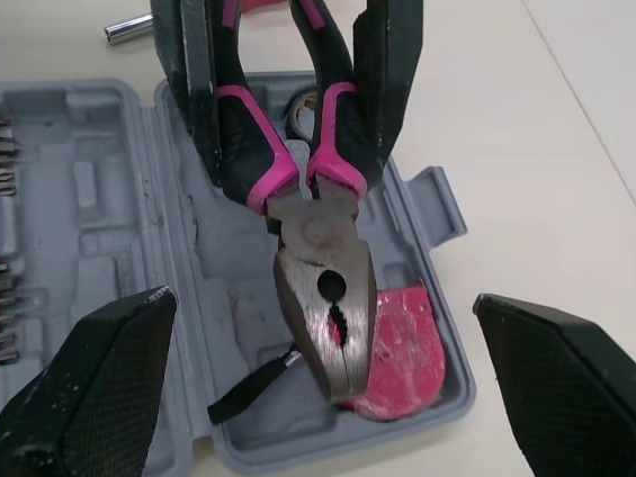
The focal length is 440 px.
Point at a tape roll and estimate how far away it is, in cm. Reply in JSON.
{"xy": [304, 109], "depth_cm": 24.9}
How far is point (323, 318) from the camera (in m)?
0.109
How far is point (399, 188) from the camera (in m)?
0.231
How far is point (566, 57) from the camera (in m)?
0.338
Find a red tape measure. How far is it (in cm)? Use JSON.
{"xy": [403, 343], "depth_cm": 20.0}
